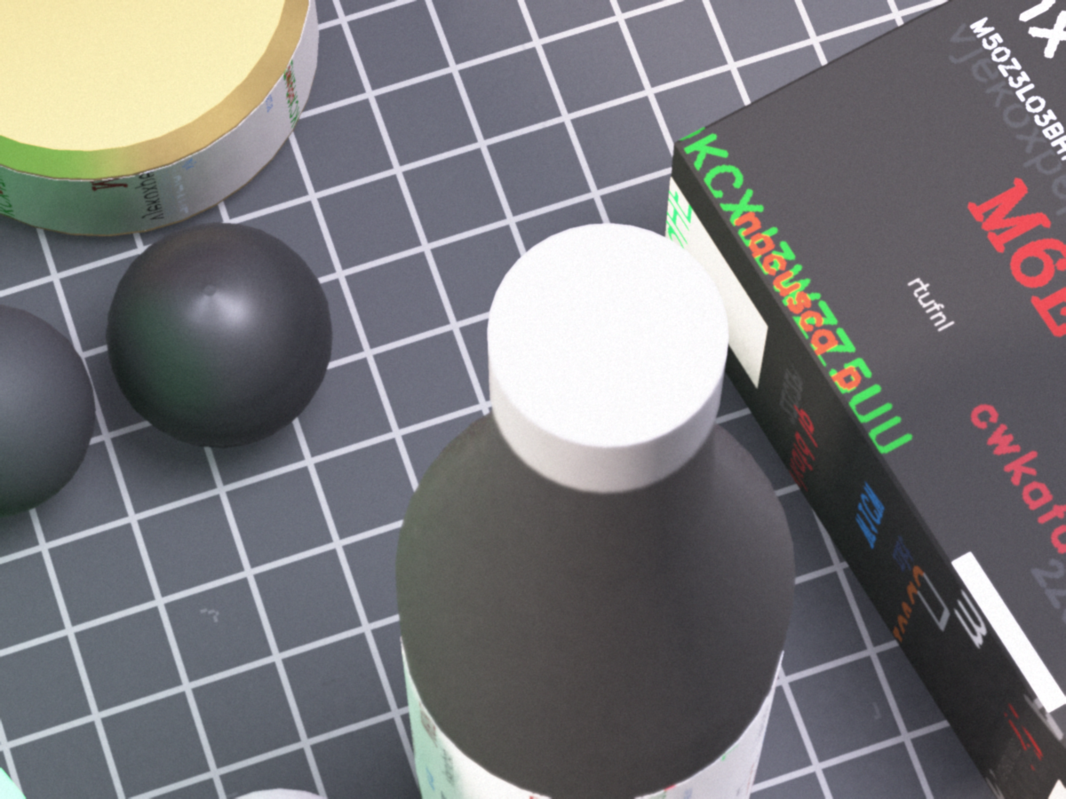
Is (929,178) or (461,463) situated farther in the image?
(929,178)

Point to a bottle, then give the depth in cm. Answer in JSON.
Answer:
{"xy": [595, 547], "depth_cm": 46.7}

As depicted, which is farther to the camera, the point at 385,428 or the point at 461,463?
the point at 385,428

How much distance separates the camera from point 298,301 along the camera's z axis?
0.650 meters

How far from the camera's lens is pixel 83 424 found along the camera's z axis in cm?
65.2

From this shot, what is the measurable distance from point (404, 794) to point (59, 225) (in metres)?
0.132

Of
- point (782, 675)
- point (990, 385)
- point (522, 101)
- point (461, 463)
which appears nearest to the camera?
point (461, 463)

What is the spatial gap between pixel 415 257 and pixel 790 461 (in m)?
0.086

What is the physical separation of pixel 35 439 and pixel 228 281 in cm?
4.6

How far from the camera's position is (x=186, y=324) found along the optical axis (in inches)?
25.28

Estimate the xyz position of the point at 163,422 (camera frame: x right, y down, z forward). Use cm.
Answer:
(-6.9, 0.4, 65.4)

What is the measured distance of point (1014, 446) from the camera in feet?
2.009

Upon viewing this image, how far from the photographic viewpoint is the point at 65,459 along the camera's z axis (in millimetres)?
650

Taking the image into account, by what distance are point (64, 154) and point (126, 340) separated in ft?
0.132

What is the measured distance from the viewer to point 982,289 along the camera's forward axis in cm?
62.3

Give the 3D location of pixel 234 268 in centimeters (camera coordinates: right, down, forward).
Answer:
(-5.5, -2.4, 64.6)

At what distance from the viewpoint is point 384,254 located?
69.3 centimetres

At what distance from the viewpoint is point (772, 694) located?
55.2cm
